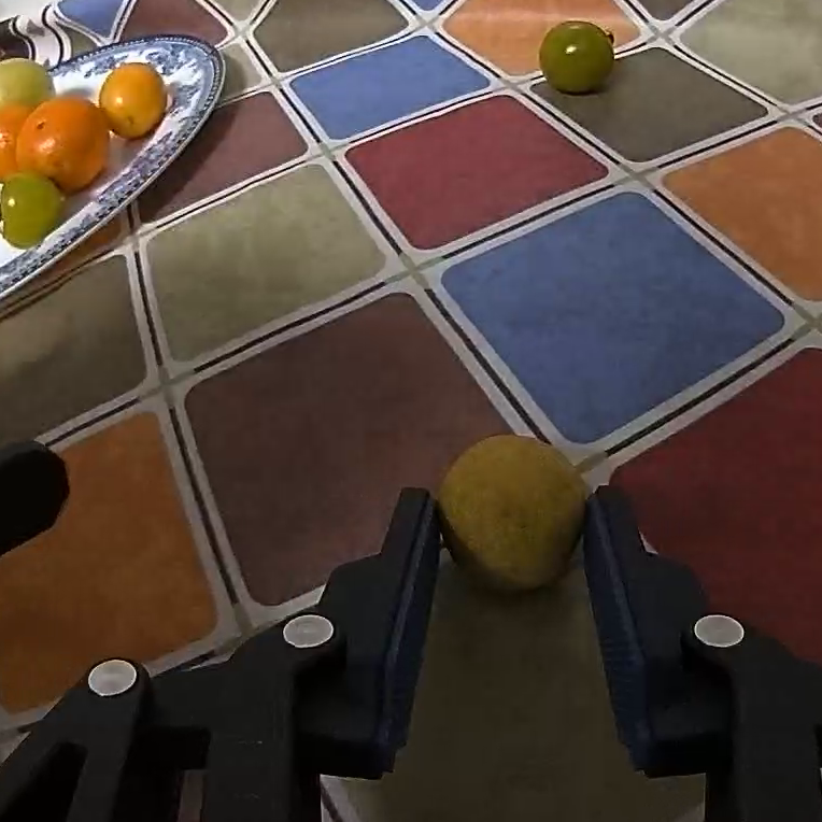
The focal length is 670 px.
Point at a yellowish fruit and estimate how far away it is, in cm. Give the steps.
Location: (510, 510)
Edges: (482, 583), (539, 440)
Size in the image = sqrt((539 - 482)^2 + (583 - 440)^2) = 154 px
Physical size ≈ 2.8 cm
Distance = focal length * physical size / size in the image = 670 * 2.8 / 154 = 12.2 cm
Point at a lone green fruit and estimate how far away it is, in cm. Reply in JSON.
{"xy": [575, 58], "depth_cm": 22.9}
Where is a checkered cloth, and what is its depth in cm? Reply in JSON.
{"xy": [610, 287], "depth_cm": 17.4}
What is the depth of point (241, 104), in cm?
26.1
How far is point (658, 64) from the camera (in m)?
0.255
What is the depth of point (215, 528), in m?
0.134
